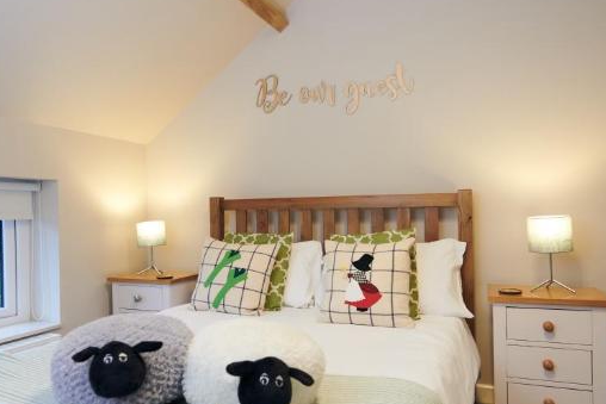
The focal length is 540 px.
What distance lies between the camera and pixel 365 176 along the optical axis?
3118mm

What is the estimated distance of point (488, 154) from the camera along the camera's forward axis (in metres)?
2.90

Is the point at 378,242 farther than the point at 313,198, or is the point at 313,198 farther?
the point at 313,198

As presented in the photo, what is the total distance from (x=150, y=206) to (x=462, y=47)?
7.14 ft

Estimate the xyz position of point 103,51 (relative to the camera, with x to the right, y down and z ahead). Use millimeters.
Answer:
(-1026, -753, 2765)

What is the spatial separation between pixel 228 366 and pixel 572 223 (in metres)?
2.15

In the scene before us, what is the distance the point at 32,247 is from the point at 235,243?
1.19 meters

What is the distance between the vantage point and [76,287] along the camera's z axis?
10.1ft

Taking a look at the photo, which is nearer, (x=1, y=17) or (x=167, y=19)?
(x=1, y=17)

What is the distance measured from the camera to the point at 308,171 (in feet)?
10.6

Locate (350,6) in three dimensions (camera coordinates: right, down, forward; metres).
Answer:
(0.26, -1.10, 3.22)

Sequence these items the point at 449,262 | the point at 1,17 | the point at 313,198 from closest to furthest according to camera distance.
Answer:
1. the point at 1,17
2. the point at 449,262
3. the point at 313,198

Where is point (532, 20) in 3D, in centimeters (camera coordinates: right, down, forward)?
(114, -89, 287)

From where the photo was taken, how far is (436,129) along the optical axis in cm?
300

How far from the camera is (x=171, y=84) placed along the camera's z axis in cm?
331

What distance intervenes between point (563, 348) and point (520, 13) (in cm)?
167

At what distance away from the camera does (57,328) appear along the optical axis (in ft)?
9.63

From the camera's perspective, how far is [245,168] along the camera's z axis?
3391 mm

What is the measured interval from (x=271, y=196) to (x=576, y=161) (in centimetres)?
165

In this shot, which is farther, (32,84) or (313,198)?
(313,198)

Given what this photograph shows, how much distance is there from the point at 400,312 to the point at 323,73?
1581mm

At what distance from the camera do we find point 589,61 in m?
2.77

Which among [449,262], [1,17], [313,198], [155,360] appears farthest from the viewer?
[313,198]
